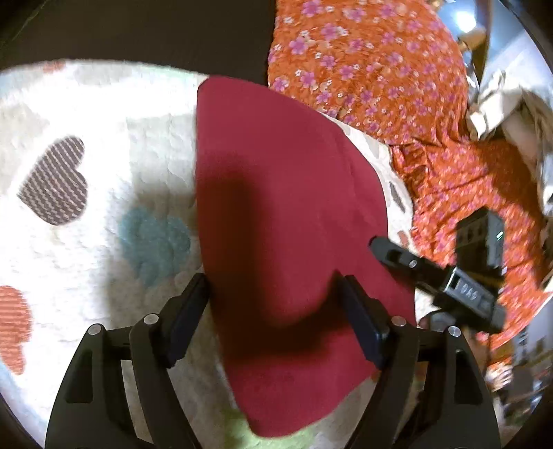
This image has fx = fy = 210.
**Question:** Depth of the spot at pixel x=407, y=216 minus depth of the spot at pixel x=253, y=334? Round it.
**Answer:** Approximately 33cm.

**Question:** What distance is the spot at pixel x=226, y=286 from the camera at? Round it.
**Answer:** It's roughly 12cm from the lens.

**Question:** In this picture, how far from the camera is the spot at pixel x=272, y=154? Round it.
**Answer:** It's roughly 14cm from the lens.

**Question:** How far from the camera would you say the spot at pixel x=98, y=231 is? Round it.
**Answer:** I'd say 11cm.

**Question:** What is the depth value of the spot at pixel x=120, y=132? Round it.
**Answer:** Its depth is about 14cm.

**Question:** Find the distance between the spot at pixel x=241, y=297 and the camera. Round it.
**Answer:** Estimated at 11cm.

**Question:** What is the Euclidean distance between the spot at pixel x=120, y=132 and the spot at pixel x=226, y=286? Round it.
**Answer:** approx 16cm

